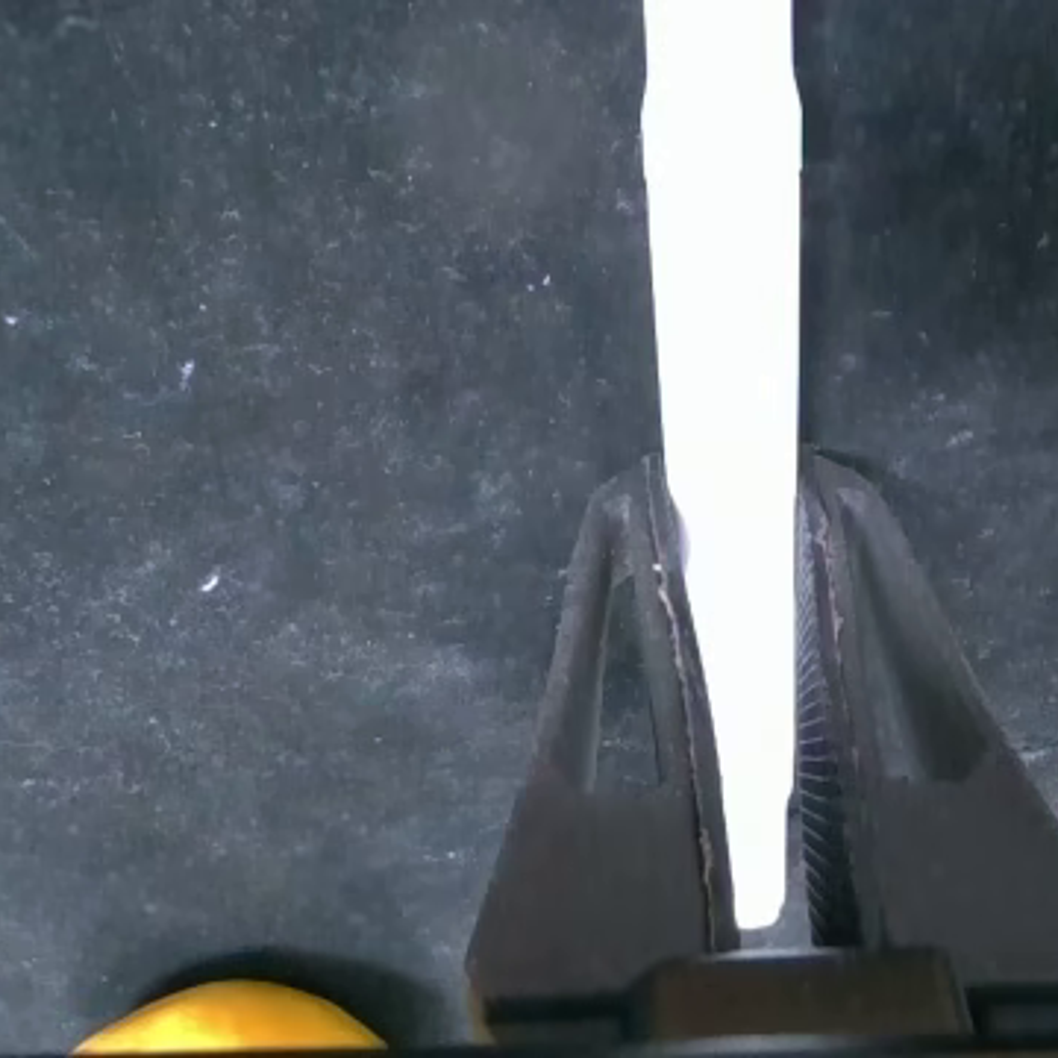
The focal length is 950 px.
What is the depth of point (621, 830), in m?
0.079
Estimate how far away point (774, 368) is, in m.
0.104
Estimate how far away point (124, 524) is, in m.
0.122
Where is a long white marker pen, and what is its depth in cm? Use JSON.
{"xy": [721, 239], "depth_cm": 9.7}
